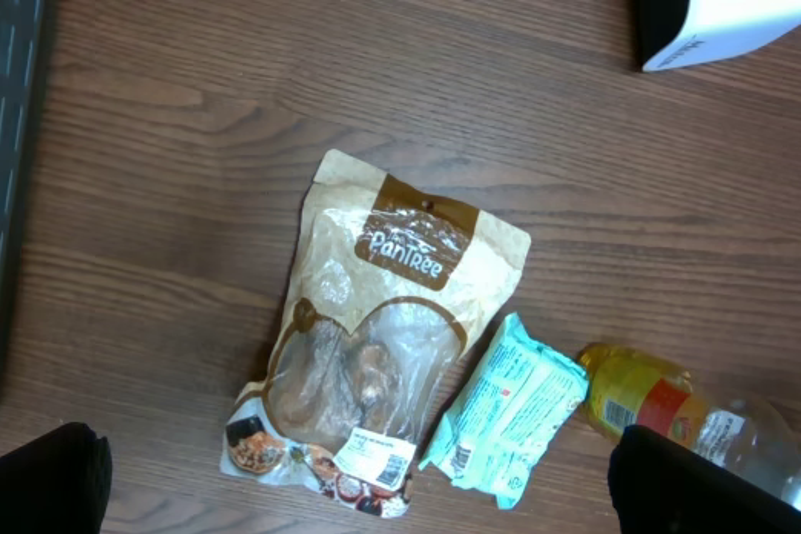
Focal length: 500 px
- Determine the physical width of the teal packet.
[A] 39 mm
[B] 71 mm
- B
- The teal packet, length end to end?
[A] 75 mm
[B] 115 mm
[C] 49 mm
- B
